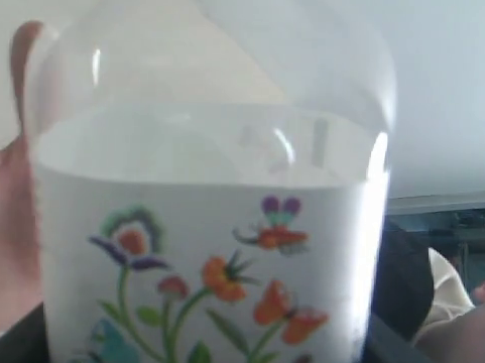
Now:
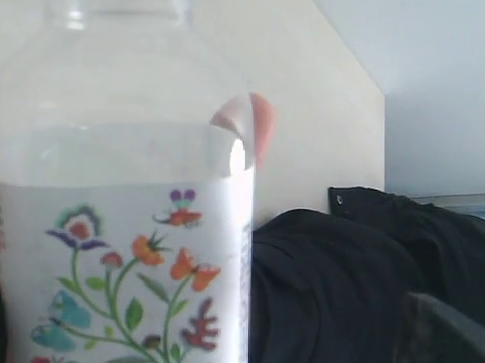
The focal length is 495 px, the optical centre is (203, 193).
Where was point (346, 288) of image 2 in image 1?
hidden
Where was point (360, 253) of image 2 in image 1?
hidden
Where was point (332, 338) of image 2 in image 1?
hidden
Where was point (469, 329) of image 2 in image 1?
on the gripper
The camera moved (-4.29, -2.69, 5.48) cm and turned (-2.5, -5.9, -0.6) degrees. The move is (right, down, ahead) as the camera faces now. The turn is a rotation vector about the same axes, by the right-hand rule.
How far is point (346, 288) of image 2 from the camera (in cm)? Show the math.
Match in image 1: hidden, so can't triangulate
Estimated depth ≈ 34.0 cm
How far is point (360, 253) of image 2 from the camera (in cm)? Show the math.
Match in image 1: hidden, so can't triangulate
Estimated depth ≈ 36.7 cm
